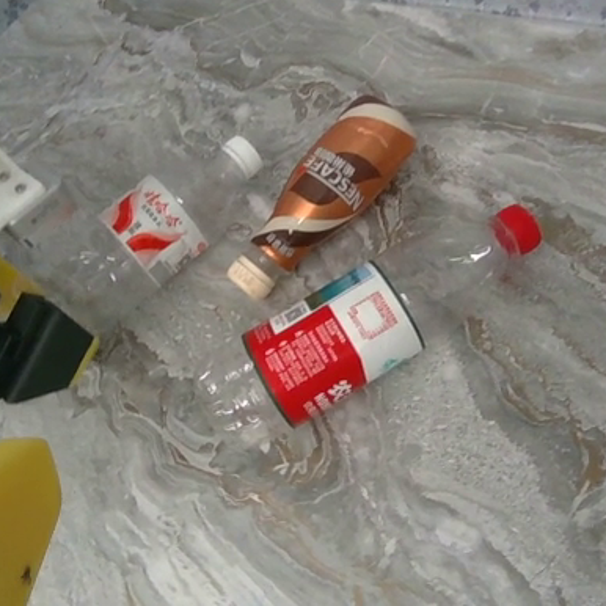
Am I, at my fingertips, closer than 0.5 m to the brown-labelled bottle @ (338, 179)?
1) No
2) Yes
2)
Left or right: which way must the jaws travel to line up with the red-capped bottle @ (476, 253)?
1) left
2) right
2)
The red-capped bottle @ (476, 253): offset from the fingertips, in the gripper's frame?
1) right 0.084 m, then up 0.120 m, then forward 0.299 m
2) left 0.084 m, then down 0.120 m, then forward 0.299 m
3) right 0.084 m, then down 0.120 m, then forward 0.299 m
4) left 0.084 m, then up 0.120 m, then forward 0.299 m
3)
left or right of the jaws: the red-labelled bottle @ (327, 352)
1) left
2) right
1)
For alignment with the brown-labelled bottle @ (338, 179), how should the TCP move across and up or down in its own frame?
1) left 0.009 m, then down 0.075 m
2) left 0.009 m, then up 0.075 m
1)
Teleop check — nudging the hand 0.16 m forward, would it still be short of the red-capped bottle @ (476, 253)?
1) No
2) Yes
2)
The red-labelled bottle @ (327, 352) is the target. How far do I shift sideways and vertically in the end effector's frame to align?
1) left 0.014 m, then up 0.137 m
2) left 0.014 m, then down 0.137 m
2)
